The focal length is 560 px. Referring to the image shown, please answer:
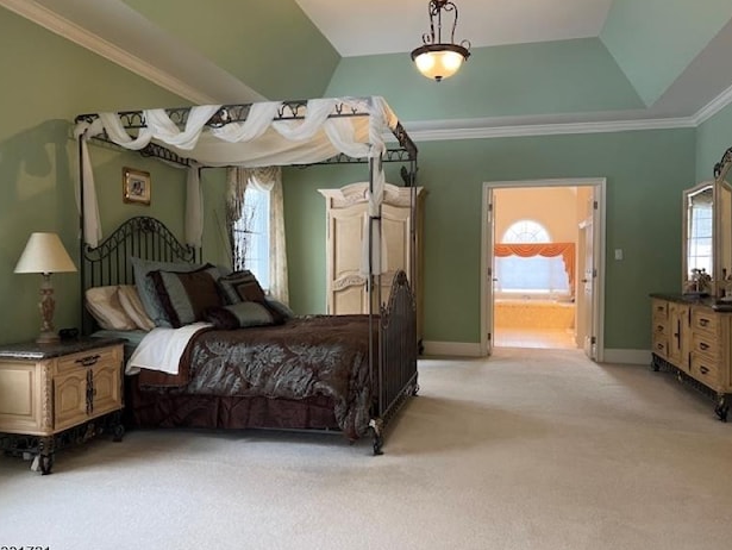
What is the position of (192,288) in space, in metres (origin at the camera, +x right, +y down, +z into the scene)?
(-1.28, 0.10, 4.10)

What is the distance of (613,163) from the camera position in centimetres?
620

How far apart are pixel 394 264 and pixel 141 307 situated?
9.63 ft

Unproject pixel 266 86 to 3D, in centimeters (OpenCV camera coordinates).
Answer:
(-92, -175, 516)

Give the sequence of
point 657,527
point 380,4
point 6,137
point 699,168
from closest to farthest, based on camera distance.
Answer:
1. point 657,527
2. point 6,137
3. point 380,4
4. point 699,168

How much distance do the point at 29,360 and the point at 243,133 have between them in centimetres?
176

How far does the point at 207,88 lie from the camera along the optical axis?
4992mm

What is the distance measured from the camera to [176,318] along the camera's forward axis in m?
3.86

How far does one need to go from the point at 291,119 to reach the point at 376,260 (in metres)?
1.03

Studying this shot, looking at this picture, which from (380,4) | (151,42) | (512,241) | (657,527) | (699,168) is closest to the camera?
(657,527)

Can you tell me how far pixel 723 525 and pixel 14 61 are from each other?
14.6 ft

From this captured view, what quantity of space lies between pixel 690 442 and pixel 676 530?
133 centimetres

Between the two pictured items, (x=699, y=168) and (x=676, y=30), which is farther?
(x=699, y=168)

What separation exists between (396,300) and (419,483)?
1459 millimetres

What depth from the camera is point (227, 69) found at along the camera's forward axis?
4.50 m

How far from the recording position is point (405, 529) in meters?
2.40

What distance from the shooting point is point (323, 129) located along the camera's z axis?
367 centimetres

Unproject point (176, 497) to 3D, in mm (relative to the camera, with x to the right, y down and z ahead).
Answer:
(-932, 1093, 2743)

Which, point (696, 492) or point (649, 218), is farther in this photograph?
point (649, 218)

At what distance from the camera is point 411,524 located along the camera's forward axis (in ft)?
8.02

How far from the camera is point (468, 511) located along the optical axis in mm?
2571

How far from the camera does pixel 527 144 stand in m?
6.40

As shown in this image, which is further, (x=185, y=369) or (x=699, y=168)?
(x=699, y=168)
